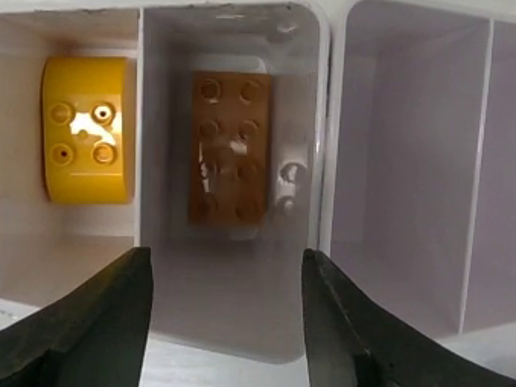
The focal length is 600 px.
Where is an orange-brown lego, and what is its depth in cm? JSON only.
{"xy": [232, 101], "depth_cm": 25.6}
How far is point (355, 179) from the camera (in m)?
0.286
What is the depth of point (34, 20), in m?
0.191
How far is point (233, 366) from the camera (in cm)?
29.8
